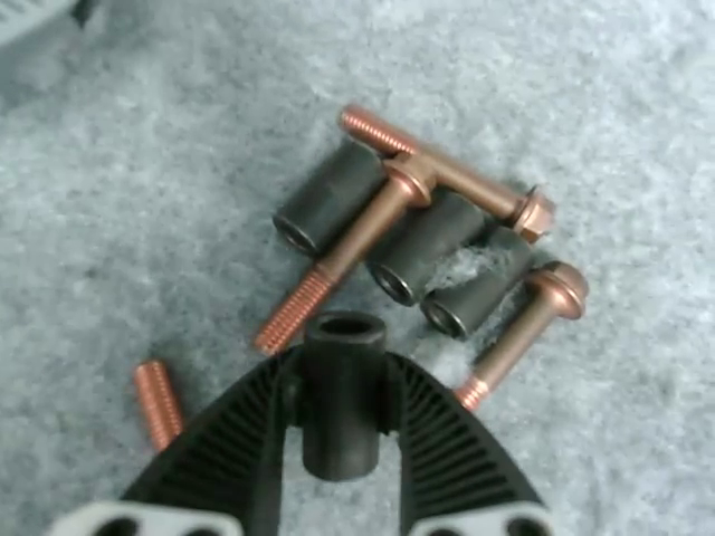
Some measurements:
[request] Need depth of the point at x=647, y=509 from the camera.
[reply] 15.1 centimeters
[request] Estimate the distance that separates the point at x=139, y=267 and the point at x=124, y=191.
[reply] 2.4 centimeters
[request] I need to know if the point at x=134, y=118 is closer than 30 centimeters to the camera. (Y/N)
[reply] Y
